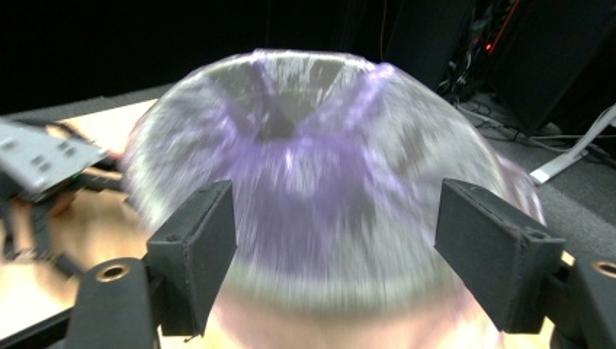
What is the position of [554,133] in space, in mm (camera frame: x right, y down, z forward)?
(1348, -226, 1711)

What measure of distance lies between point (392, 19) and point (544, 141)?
3.494 ft

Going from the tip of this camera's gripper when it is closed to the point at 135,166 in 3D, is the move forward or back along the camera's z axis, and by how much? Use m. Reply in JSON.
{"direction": "forward", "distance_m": 0.054}

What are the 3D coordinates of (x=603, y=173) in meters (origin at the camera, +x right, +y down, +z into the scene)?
(1.489, -0.004, 1.577)

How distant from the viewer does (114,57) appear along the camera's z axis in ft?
3.603

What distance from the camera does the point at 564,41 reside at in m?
1.341

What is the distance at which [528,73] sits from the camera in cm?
153.9

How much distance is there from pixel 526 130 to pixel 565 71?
305mm

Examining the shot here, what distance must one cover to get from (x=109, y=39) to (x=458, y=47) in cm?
160.4

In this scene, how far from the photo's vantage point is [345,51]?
1541mm

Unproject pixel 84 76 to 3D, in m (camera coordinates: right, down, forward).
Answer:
(-0.764, -0.337, 1.077)

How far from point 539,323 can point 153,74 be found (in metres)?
1.390

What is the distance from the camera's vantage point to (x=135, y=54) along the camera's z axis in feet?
3.731

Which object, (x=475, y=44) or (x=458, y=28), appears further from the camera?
(x=475, y=44)

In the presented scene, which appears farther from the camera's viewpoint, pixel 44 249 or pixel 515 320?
pixel 44 249

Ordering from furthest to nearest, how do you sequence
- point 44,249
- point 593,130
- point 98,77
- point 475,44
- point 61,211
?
point 475,44
point 593,130
point 98,77
point 61,211
point 44,249

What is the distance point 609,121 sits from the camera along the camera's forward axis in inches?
55.95

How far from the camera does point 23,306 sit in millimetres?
286

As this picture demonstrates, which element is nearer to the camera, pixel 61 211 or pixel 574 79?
pixel 61 211

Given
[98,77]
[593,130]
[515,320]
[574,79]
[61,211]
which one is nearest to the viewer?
[515,320]

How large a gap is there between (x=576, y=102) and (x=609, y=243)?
73.3cm

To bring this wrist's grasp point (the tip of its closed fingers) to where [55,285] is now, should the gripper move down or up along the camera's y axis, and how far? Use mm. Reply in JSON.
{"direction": "down", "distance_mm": 100}

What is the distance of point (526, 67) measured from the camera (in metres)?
1.555

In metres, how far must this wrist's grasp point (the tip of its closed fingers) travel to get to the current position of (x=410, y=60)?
1.609

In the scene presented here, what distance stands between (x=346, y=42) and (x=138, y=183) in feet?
4.978

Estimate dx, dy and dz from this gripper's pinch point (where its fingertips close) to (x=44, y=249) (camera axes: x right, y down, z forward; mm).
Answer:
(-239, 59, 161)

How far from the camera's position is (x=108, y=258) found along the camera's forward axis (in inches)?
12.79
